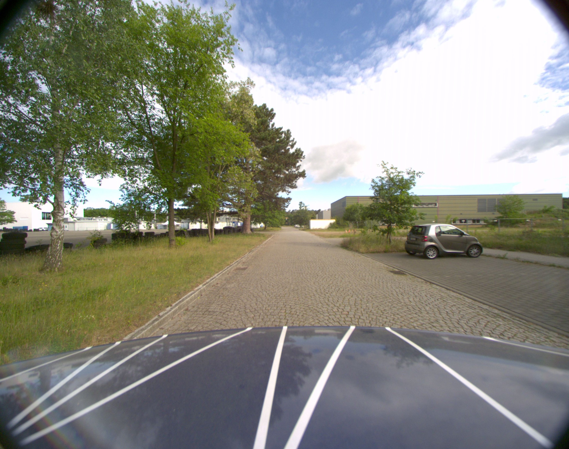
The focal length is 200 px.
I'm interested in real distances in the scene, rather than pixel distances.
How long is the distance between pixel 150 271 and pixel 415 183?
14746 mm

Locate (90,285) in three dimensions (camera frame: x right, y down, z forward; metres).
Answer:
(-4.66, 1.42, 4.77)

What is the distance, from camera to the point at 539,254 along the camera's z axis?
905cm

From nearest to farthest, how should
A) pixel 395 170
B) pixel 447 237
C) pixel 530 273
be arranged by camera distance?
pixel 530 273 → pixel 447 237 → pixel 395 170

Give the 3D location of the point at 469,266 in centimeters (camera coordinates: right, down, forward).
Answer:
(713, 155, 776)

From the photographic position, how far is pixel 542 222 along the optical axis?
43701 millimetres

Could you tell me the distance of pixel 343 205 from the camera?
66898 mm

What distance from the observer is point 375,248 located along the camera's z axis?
11.5 metres

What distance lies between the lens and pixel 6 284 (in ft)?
14.8

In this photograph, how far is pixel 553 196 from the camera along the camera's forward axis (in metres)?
62.5

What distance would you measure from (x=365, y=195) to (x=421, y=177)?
181 ft

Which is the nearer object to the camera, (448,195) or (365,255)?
(365,255)

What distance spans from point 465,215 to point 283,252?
76649mm

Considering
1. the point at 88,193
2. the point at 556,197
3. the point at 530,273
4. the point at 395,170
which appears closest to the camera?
the point at 530,273

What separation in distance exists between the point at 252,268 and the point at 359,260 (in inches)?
208

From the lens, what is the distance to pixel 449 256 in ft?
28.5

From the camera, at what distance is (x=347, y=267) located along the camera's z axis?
313 inches

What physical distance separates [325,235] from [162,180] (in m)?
22.3

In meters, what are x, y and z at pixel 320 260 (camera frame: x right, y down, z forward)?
(1.65, 1.59, 9.48)

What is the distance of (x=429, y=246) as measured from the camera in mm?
8816

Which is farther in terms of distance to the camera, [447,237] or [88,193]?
[447,237]

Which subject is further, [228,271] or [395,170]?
[395,170]

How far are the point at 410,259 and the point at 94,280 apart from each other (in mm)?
11844
